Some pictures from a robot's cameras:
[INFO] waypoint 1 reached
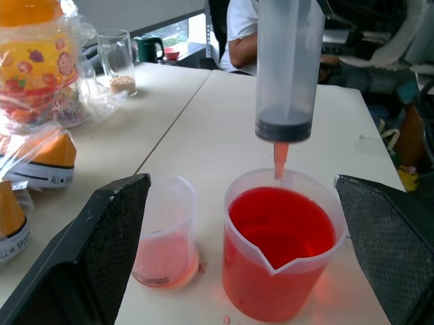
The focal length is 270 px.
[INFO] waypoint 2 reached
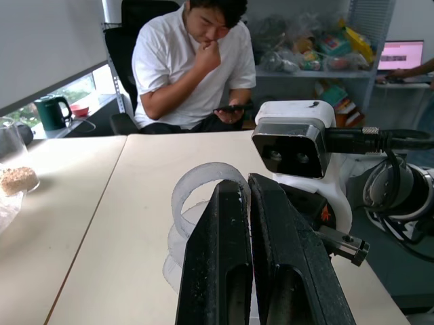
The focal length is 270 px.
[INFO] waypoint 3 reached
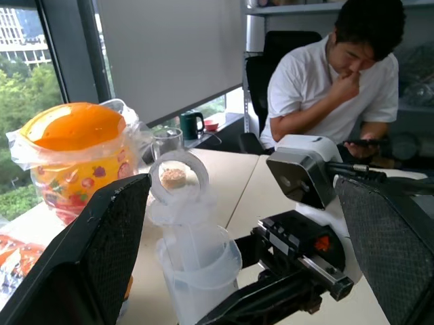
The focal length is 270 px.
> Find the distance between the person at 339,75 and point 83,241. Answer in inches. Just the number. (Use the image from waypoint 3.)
41.9
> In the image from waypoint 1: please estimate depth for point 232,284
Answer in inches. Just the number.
8.7
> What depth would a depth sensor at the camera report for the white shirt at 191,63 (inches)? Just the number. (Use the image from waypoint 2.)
39.0
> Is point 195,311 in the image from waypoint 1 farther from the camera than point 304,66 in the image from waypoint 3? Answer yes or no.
No
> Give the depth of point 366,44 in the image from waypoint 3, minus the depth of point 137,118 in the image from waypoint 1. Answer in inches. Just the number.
12.6
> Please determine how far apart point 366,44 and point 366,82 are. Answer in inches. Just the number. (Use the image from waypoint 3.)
7.2
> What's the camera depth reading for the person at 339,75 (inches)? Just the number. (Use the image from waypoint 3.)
37.5
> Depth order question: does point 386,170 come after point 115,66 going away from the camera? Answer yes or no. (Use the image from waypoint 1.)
No
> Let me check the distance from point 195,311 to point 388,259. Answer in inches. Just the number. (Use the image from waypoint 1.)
8.1
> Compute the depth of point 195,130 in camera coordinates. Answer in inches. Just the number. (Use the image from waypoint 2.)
43.6
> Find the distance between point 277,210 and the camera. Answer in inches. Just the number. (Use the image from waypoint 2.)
2.9
